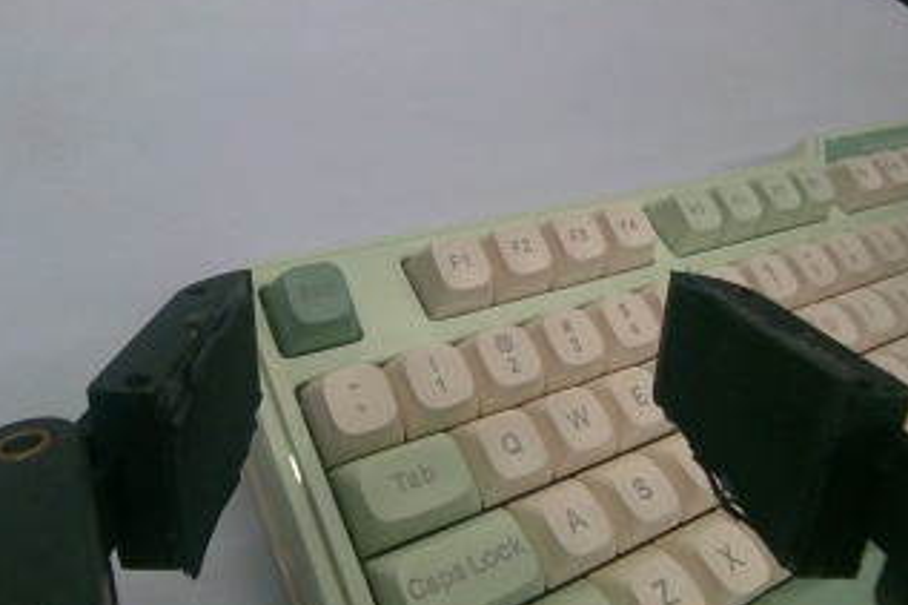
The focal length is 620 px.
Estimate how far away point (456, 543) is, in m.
0.118
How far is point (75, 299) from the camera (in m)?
0.171
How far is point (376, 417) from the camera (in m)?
0.127
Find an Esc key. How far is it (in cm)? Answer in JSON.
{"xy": [310, 305], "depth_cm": 13.7}
